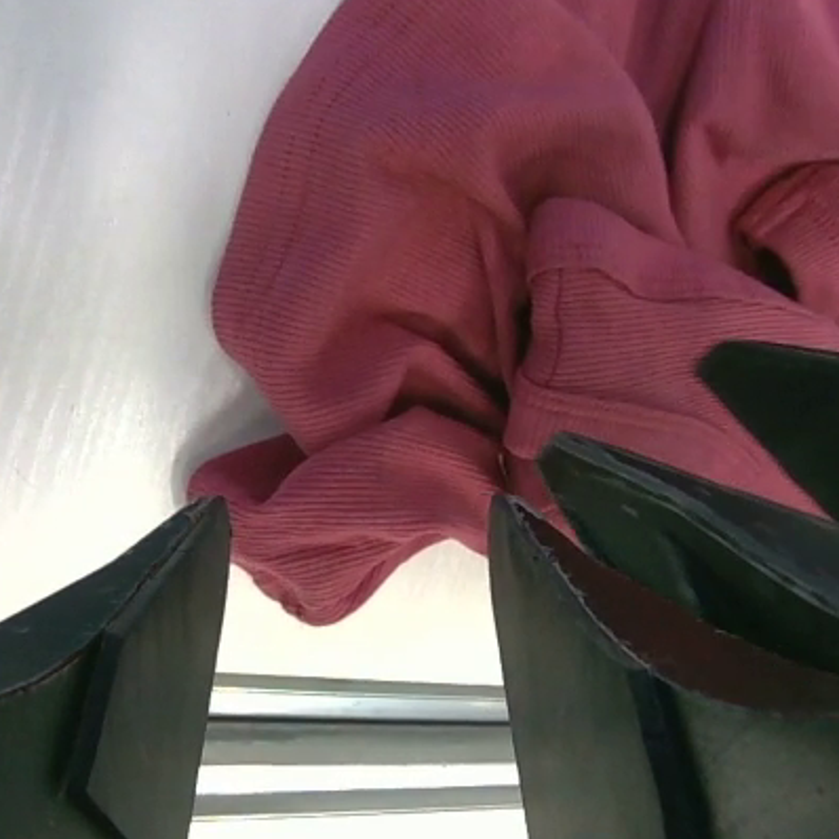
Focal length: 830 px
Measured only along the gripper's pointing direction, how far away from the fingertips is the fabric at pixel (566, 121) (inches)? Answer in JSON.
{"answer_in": 3.8}
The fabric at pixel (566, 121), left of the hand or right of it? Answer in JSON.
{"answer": "right"}
